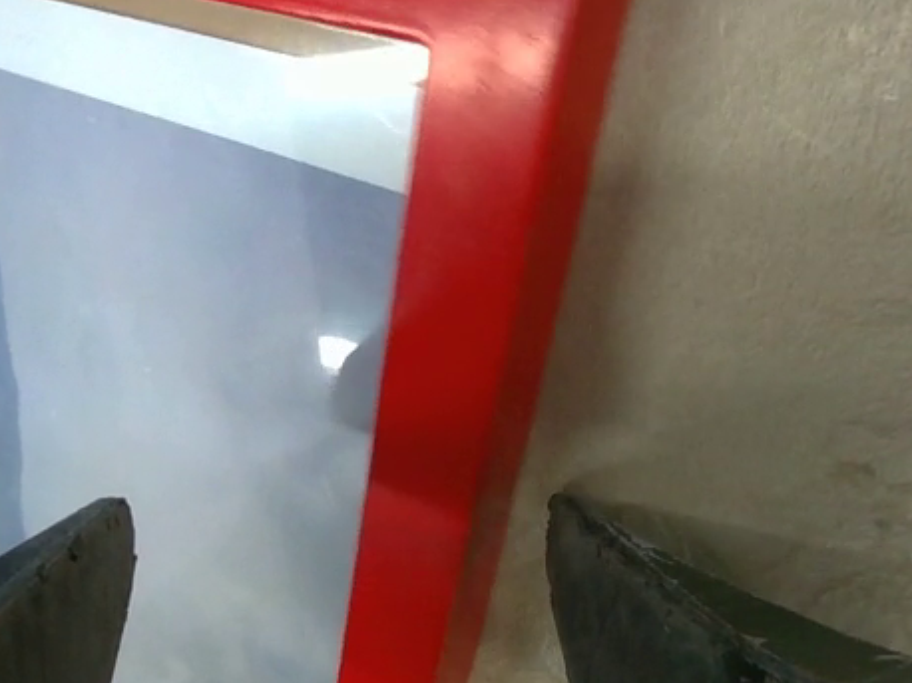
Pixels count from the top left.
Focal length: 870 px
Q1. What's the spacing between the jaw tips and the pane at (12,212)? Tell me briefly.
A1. 12.2 cm in a straight line.

